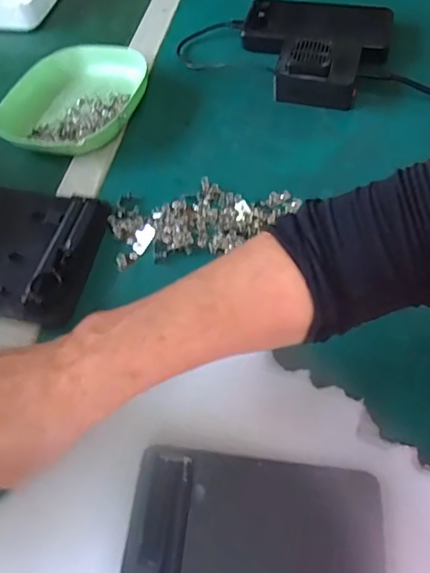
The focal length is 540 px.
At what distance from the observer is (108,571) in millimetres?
335

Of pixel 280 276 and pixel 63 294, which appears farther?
pixel 63 294

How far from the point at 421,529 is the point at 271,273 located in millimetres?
162

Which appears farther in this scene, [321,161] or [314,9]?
[314,9]

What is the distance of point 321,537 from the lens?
32.8cm

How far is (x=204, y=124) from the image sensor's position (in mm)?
505

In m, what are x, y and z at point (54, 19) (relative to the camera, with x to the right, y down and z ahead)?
(-0.198, -0.325, 0.620)

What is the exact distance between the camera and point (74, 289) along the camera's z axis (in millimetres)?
418

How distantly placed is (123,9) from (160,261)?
0.358 m

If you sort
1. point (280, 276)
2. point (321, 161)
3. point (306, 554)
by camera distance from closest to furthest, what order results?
point (280, 276), point (306, 554), point (321, 161)

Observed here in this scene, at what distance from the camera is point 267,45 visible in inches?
21.46

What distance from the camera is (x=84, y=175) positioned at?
19.09 inches

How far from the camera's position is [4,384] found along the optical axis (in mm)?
300

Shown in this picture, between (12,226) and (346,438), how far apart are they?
0.986 ft

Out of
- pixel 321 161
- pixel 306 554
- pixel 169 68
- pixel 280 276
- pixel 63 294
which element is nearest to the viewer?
pixel 280 276

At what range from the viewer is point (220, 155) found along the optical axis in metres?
0.483

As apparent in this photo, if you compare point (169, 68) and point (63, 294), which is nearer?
point (63, 294)

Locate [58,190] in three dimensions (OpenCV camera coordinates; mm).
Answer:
(-137, -85, 473)

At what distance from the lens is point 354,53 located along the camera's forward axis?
0.498m

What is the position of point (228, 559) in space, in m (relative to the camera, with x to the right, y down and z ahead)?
(0.007, 0.139, 0.322)

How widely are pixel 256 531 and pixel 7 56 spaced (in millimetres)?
568

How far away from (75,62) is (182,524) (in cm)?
44.7

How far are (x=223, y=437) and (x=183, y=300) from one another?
94 millimetres
